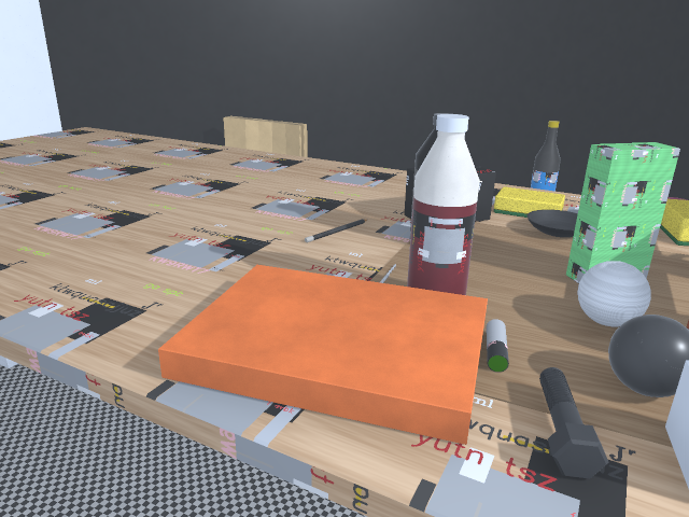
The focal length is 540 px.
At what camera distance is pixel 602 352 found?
0.51 meters

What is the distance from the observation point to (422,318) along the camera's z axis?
503mm

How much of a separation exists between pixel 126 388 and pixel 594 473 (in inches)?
14.22

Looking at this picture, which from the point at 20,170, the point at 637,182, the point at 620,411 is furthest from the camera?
the point at 20,170

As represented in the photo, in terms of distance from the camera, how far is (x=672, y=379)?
0.41 meters

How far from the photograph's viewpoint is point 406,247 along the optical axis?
29.47 inches

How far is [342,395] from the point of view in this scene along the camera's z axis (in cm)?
40.8

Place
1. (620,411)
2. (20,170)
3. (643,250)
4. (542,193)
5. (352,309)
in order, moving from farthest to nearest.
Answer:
1. (20,170)
2. (542,193)
3. (643,250)
4. (352,309)
5. (620,411)

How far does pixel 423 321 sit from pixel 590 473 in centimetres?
18.5

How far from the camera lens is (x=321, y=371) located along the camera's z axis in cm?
42.2

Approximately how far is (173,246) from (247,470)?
1.05m

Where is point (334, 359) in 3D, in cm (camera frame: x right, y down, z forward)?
(-0.8, 8.1, 43.7)

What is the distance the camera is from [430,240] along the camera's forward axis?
540 mm

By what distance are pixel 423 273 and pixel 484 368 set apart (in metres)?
0.12

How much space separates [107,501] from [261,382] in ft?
4.30

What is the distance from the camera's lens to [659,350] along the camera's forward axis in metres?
0.41

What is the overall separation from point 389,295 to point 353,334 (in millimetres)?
85

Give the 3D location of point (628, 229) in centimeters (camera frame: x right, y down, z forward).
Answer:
(32.6, -3.3, 62.1)

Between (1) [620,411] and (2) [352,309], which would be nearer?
(1) [620,411]

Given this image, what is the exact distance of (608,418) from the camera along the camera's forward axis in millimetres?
422

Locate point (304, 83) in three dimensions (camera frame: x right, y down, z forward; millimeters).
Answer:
(-202, -875, 2705)

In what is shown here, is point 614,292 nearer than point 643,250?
Yes

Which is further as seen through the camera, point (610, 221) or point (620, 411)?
point (610, 221)
